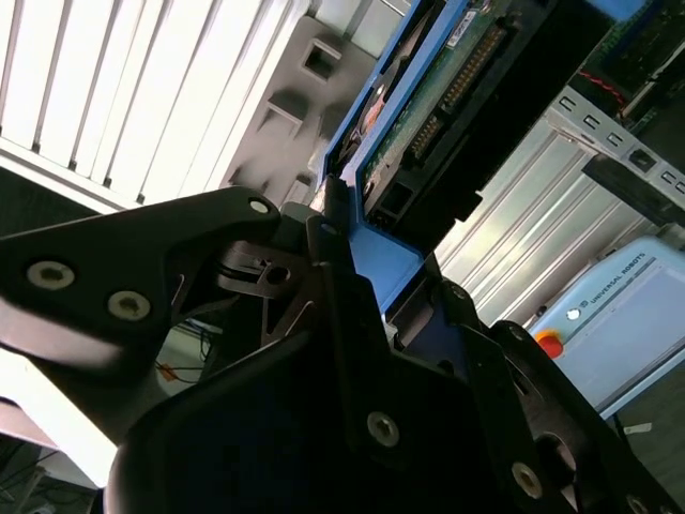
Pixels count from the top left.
Q: Quick one: depth of the green circuit board located at <428, 119>? Round it. Tell me briefly.
A: I'd estimate 0.12 m.
Q: From the viewpoint of this shot, is the spot at pixel <95, 224> under 0.04 m away? Reply YES or NO.
A: NO.
Q: does the spot at pixel <668, 150> sit closer to the lens than the spot at pixel <236, 215> does
Reply YES or NO.
A: NO.
Q: Distance of the spot at pixel <658, 398> from camera < 1 m? Reply YES or NO.
A: NO.
Q: Need the farther of the spot at pixel <486, 46> and the spot at pixel <592, 85> from the camera. Tell me briefly.
A: The spot at pixel <592, 85>.
Q: What's the distance between the spot at pixel <668, 150> and the green circuit board located at <428, 119>? Round it. Tell me briefly.
A: Looks like 0.39 m.
Q: Guess how far the spot at pixel <223, 393> is from the lens. Round it. Tell me briefly.
A: Looks like 0.07 m.
Q: Measure the spot at pixel <486, 46> to the spot at pixel <236, 215>, straight line. Round it. Tell me briefly.
A: My estimate is 0.08 m.
